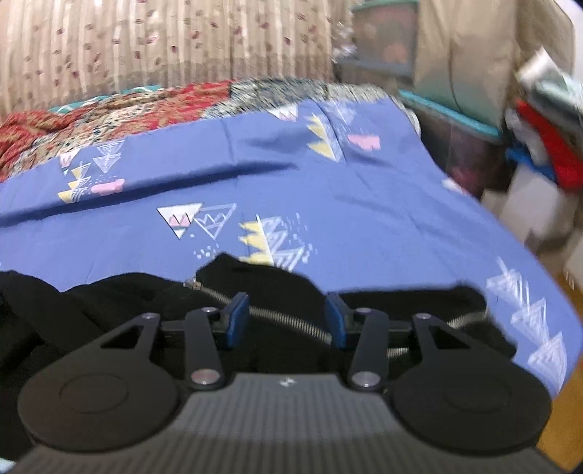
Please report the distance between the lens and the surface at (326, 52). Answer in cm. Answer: 106.5
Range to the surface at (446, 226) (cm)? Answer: 35.2
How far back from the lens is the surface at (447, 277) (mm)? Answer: 277
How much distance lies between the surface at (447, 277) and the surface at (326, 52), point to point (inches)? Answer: 48.0
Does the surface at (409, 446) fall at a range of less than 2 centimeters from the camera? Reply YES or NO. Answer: NO
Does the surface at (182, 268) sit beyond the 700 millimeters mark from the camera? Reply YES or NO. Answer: NO
